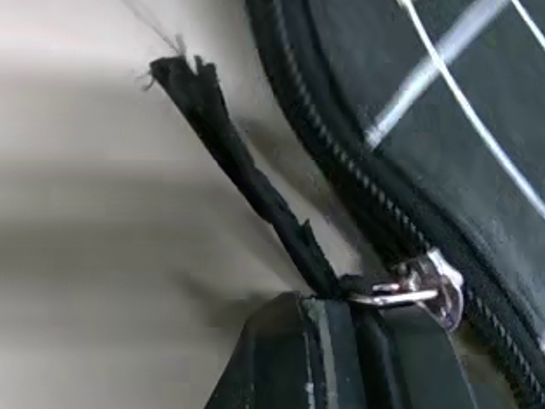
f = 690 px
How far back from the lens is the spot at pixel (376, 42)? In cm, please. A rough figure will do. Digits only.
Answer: 11
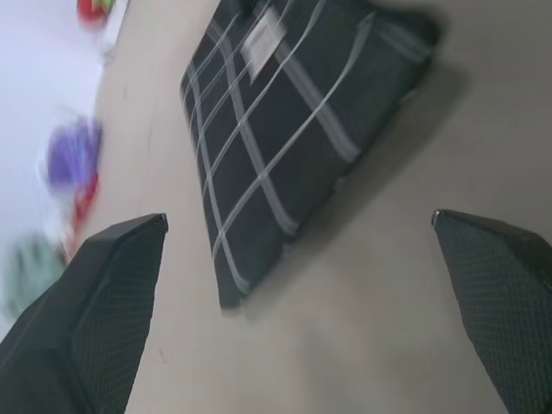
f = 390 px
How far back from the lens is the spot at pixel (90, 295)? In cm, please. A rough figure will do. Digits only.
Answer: 6
